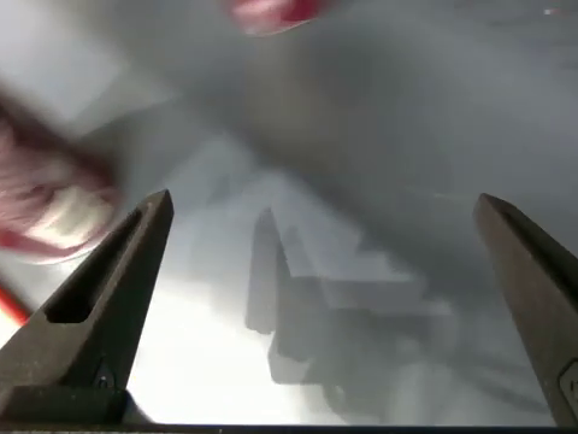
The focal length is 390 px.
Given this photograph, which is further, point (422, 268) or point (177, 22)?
point (177, 22)

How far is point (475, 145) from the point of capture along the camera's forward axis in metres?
0.234

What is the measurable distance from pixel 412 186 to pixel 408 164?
0.014 metres

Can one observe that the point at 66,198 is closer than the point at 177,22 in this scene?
Yes

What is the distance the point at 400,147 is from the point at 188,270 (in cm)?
14.6

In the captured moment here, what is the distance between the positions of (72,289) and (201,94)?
0.656 feet

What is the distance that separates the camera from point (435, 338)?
208 millimetres

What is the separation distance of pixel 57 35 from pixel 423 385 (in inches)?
12.83

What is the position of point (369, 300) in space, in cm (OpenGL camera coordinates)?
(4.4, -4.6, -21.6)

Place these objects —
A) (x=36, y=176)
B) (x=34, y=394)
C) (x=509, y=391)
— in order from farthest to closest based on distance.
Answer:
1. (x=509, y=391)
2. (x=36, y=176)
3. (x=34, y=394)

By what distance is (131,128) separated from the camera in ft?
0.832

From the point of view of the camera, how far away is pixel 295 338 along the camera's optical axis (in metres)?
0.212

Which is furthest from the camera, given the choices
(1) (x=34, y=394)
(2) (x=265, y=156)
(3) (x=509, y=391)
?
(2) (x=265, y=156)

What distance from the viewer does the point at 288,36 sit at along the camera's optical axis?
27.0 cm

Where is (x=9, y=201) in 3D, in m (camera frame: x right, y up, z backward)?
(-0.108, 0.006, -0.153)

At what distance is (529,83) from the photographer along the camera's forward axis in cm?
24.3

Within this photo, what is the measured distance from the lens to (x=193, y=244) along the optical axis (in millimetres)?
231

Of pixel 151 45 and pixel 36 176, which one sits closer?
pixel 36 176

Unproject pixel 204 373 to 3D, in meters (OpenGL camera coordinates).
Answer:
(-0.045, -0.083, -0.209)

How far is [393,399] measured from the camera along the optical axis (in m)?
0.200

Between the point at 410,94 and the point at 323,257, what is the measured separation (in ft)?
0.390

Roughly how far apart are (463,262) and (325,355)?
0.301 feet

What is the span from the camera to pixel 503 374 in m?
0.201
